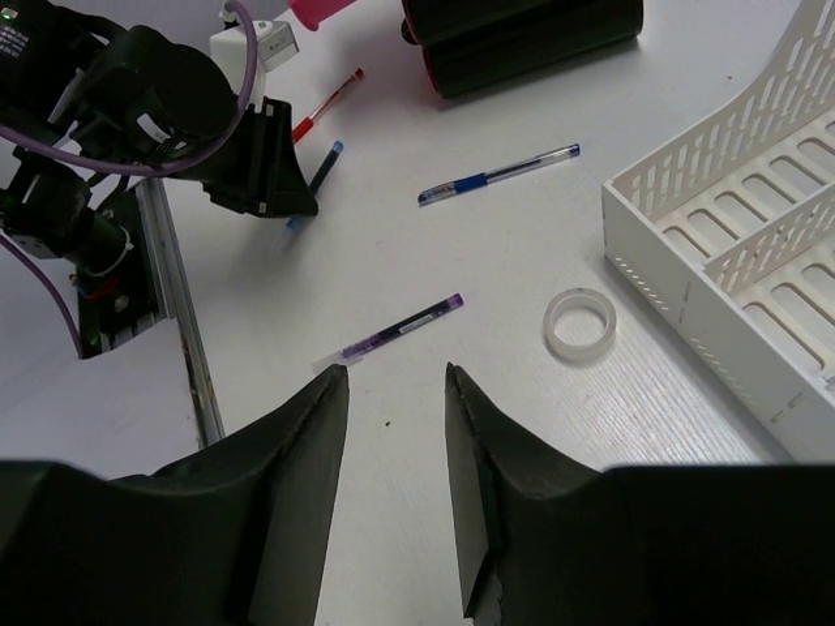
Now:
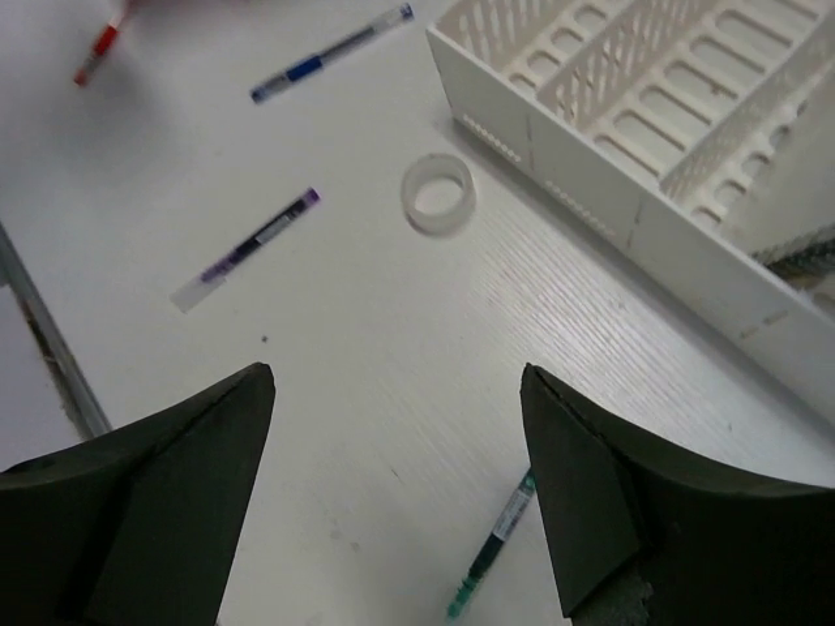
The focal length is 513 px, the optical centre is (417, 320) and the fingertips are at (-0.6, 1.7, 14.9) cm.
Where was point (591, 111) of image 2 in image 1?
[749, 278]
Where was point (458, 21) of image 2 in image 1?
[632, 180]
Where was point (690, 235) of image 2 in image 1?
out of view
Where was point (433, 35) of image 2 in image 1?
[607, 190]
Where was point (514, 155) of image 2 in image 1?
[662, 304]
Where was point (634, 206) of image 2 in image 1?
[790, 391]
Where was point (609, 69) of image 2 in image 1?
[778, 244]
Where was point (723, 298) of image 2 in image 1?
out of view
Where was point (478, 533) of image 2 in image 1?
out of view
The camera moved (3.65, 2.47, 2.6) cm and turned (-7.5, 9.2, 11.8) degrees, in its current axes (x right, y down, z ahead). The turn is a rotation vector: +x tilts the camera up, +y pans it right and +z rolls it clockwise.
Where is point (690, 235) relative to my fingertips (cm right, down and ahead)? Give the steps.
Match in image 1: out of view, so can't triangulate
Depth ≈ 24.3 cm
Right of the camera ≈ 13.1 cm
Down from the camera ≈ -4.1 cm
From the fingertips = (right, down, depth) - fingertips = (13.1, -4.1, 24.3) - (-0.6, 1.7, 14.9) = (13.7, -5.8, 9.4) cm
Would closing now pinch that exact spot? no
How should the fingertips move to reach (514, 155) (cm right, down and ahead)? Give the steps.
Match in image 1: (662, 304)
Lens distortion: small
Without the rotation = (662, 304) rotated by (7.5, -9.2, -11.8) degrees = (557, 200)
Shift in y = 200 - 155 = 45 px
Pixels from centre = 200 - 320 = -120 px
Depth = (focal length * move down - pixels from centre * move ahead) / shift = (513 * 2.47 - (-120) * 2.6) / 45 = (1267.11 - (-312)) / 45 = 1579.11 / 45 = 35.1 cm
Right of the camera = (x - centre x) * depth / focal length = (514 - 417) * 35.1 / 513 = 6.6 cm
Down from the camera = (y - centre y) * depth / focal length = (155 - 320) * 35.1 / 513 = -11.3 cm
From the fingertips = (right, down, depth) - fingertips = (6.6, -11.3, 35.1) - (-0.6, 1.7, 14.9) = (7.2, -13.0, 20.2) cm
Would closing now pinch that exact spot? no
